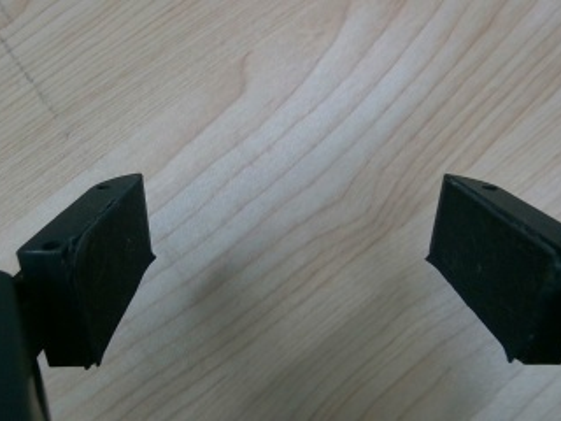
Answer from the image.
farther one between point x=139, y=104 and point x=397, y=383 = point x=139, y=104
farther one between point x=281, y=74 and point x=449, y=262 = point x=281, y=74
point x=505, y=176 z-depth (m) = 0.124
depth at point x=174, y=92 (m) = 0.143
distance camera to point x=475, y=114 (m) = 0.132
